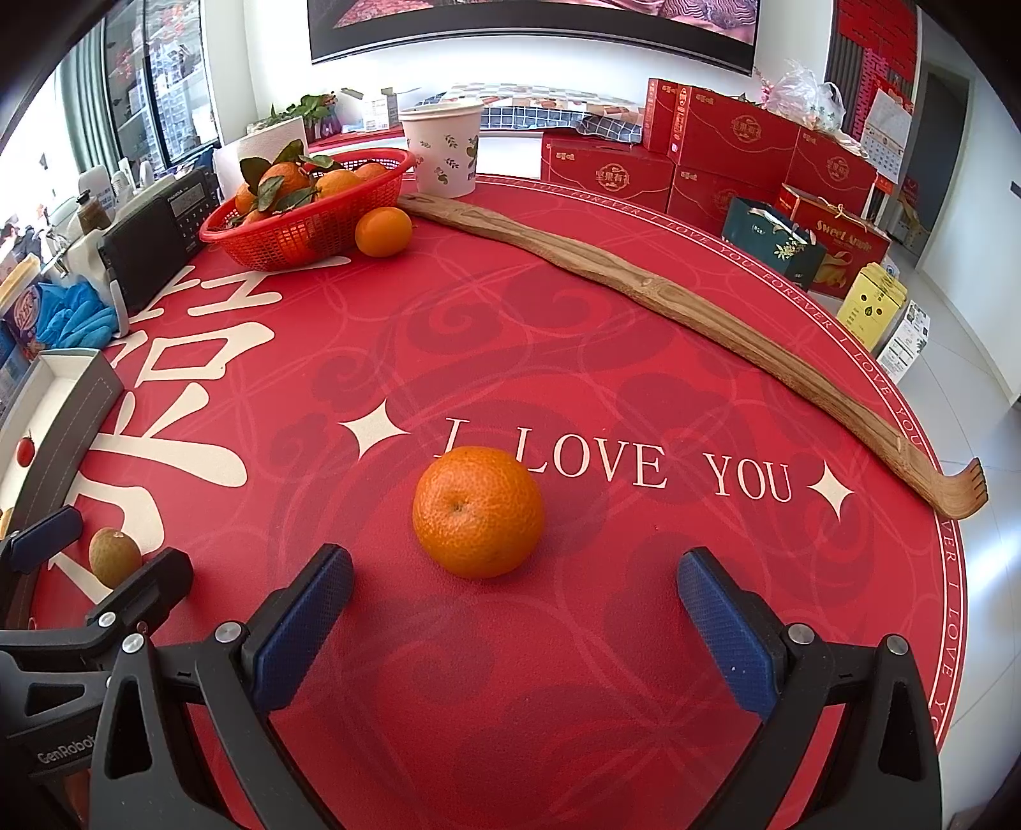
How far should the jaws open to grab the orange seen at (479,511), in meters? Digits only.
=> 0.034
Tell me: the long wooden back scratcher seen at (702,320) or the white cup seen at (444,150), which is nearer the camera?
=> long wooden back scratcher
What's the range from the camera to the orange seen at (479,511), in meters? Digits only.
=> 0.090
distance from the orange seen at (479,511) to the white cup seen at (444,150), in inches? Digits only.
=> 11.4
